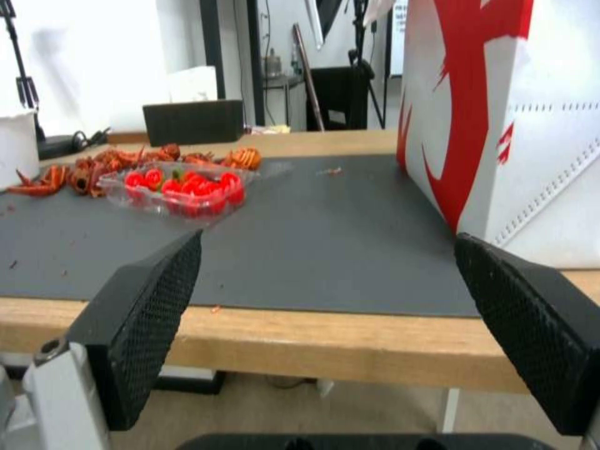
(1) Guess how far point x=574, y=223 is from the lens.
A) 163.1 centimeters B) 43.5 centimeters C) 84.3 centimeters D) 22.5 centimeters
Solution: D
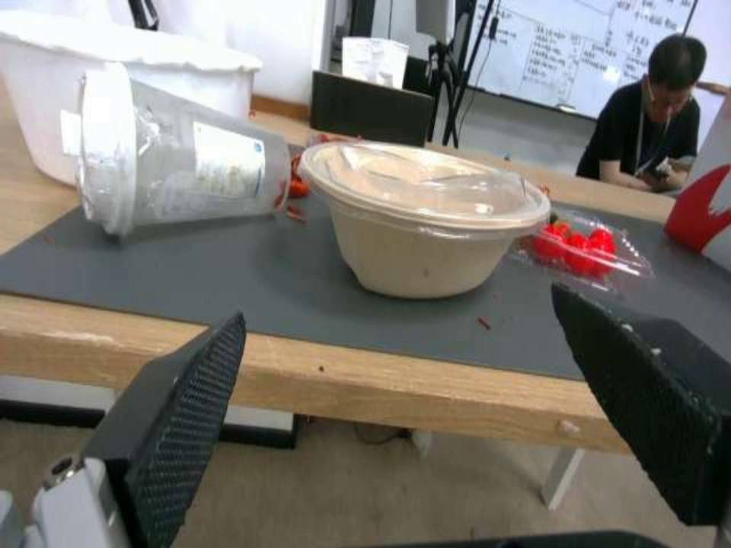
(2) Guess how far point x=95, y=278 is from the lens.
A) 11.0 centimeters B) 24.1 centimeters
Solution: B
